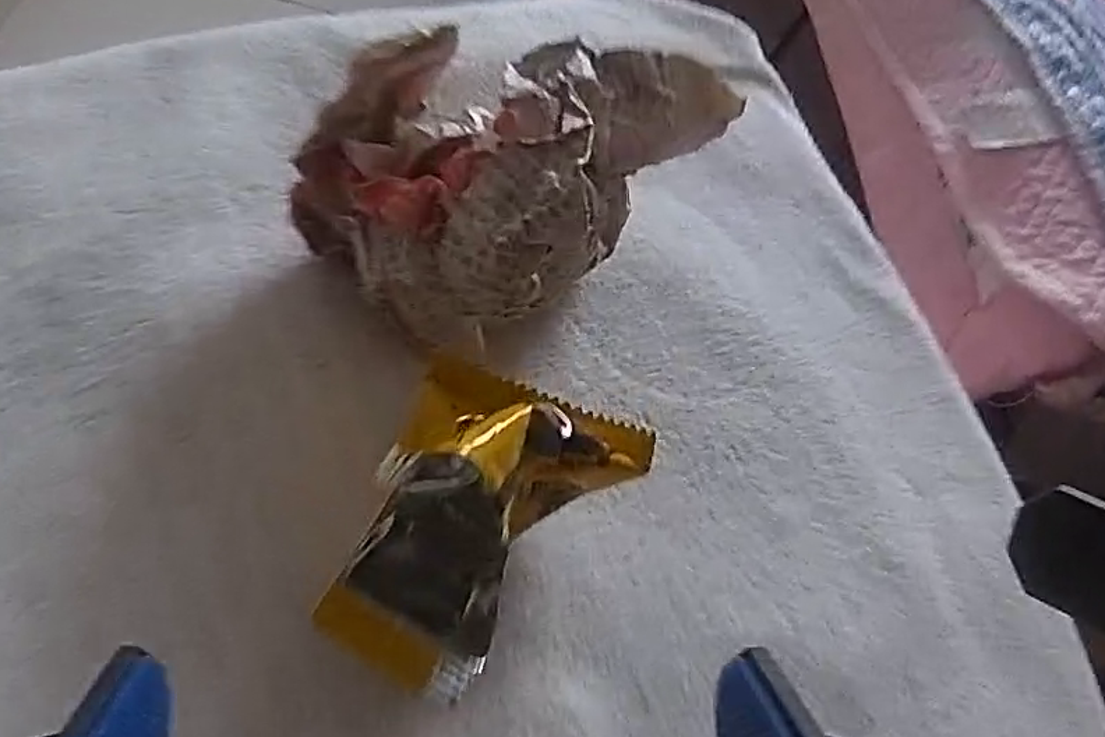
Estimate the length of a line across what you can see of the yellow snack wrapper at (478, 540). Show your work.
True span: about 6.0 cm
Opposite edges: (407, 688), (549, 396)
Span in pixels = sqrt((549 - 407)^2 + (688 - 396)^2) = 325 px
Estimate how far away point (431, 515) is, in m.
0.143
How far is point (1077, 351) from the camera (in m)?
0.300
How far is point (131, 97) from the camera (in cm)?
20.5
